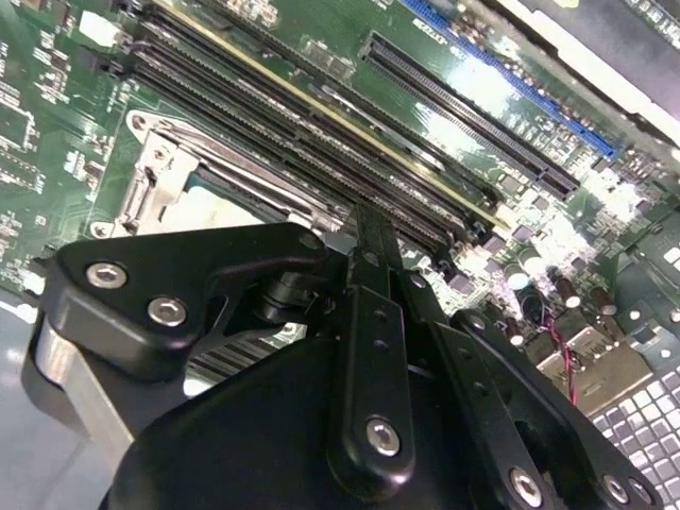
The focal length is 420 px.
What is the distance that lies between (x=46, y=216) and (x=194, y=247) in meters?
0.139

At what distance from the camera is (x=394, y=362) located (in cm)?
8.0

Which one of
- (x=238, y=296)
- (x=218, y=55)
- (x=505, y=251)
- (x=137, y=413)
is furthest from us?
(x=505, y=251)

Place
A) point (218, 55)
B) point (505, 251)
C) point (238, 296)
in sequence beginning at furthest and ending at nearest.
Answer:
point (505, 251) > point (218, 55) > point (238, 296)

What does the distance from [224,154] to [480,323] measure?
11.1cm

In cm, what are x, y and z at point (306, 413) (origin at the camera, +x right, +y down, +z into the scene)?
(-0.5, 2.6, 6.9)

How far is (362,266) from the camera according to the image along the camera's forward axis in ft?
0.396

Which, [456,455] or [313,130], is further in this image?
[313,130]

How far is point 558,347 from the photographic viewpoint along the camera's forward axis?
18.2 cm

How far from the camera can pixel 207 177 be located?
0.537 feet

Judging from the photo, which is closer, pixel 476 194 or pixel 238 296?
pixel 238 296

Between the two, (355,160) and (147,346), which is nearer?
(147,346)

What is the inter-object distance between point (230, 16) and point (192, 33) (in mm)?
14

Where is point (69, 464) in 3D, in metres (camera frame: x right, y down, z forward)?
(-0.112, 0.088, 0.173)

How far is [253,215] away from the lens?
6.66 inches

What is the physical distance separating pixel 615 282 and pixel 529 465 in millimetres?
143

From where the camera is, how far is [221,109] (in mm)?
153

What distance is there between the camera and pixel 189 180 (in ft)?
0.536

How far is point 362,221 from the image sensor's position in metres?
0.148

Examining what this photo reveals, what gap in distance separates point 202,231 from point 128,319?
34 millimetres

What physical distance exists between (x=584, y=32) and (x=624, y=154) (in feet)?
0.324

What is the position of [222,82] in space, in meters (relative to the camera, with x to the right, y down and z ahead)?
(-0.041, -0.060, 0.148)

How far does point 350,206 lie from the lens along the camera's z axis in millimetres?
169
